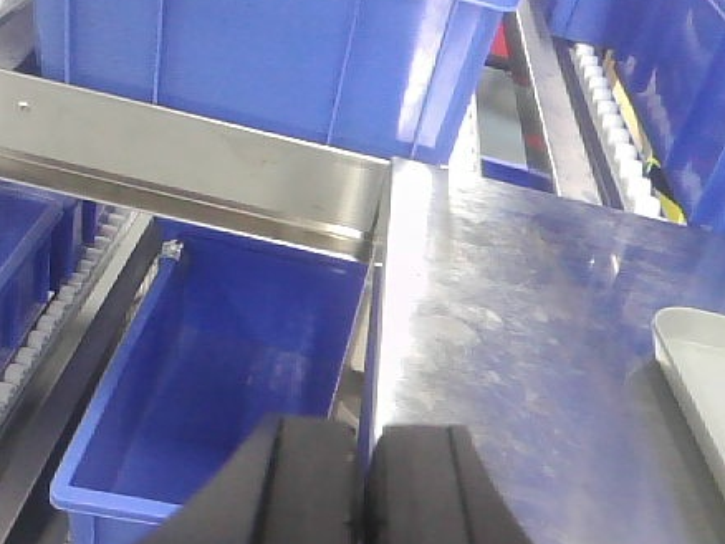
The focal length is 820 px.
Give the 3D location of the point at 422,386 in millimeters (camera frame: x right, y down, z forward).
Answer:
(26, 50, 358)

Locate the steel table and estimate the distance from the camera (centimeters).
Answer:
[535,338], 41.6 centimeters

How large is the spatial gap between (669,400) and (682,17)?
49.6 cm

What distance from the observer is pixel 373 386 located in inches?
14.30

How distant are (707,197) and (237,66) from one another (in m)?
0.37

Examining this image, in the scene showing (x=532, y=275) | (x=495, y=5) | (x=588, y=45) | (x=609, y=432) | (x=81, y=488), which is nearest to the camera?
(x=609, y=432)

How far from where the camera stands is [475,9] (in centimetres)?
55.6

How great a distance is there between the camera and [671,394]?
39.6 cm

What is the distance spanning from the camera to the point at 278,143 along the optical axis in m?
0.60

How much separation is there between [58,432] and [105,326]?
0.20 metres

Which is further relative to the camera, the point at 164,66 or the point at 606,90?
the point at 606,90

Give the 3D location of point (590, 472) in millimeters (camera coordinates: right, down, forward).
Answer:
(92, 81, 334)

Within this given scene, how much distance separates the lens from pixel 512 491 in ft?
1.03

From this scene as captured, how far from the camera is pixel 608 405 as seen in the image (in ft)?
1.24

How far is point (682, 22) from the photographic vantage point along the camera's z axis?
0.76m

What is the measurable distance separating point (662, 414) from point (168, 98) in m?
0.40

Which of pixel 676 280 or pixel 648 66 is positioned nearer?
pixel 676 280

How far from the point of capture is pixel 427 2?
21.69 inches
